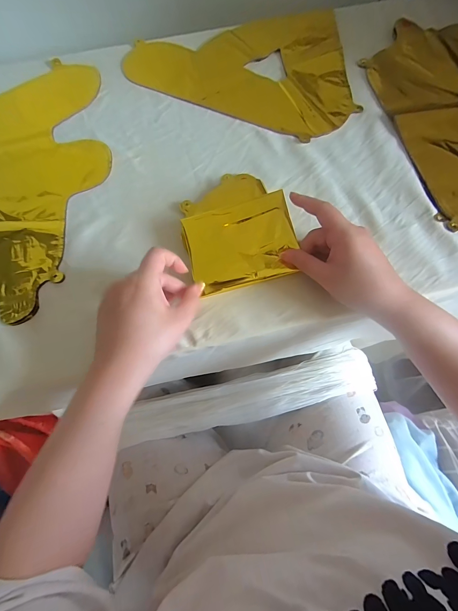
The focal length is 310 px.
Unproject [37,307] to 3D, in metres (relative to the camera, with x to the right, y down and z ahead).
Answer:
(-0.224, 0.002, 0.360)

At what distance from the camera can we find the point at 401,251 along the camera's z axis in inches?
14.87

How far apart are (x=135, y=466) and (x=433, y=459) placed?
54.6 centimetres

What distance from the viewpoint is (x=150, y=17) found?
2.203 feet

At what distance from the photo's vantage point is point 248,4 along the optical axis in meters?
0.66

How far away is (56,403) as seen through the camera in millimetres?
350

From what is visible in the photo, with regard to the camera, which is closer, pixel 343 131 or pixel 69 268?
pixel 69 268

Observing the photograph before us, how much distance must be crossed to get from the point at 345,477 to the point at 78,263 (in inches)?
18.22

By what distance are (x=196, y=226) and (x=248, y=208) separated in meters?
0.07

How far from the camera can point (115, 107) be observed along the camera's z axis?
0.48 m

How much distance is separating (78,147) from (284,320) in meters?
0.39

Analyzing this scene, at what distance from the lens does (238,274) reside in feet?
1.19

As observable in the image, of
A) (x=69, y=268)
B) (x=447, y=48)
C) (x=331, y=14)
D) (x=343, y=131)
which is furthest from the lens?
(x=331, y=14)

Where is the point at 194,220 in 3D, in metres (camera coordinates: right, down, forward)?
(-0.041, -0.103, 0.371)

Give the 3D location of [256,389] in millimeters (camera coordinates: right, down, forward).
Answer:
(47, 144, 535)

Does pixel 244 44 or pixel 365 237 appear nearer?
pixel 365 237

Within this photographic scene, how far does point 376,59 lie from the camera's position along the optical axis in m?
0.50

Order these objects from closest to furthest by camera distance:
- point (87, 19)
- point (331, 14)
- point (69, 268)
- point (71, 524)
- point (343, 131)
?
point (71, 524)
point (69, 268)
point (343, 131)
point (331, 14)
point (87, 19)

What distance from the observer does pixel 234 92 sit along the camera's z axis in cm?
48.7

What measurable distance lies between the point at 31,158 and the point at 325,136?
42.7 centimetres

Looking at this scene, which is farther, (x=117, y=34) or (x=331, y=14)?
(x=117, y=34)

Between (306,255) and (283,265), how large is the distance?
0.04 m

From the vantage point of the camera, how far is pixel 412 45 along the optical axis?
49.8 centimetres
